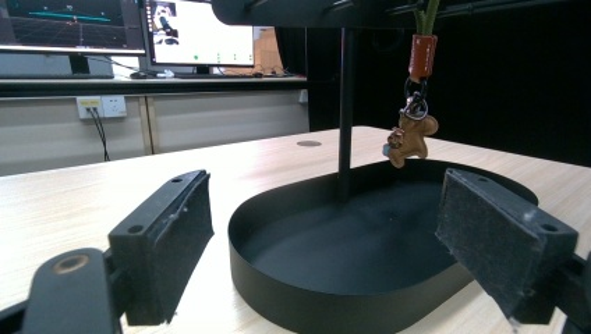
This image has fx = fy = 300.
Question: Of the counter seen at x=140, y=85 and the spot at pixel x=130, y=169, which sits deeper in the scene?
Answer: The counter seen at x=140, y=85.

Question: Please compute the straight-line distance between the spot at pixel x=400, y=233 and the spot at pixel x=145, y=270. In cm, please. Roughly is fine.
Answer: 23 cm.

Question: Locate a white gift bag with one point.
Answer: There isn't a white gift bag in this view.

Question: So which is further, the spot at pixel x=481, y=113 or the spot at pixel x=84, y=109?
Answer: The spot at pixel x=84, y=109.

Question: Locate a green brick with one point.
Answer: There isn't a green brick in this view.

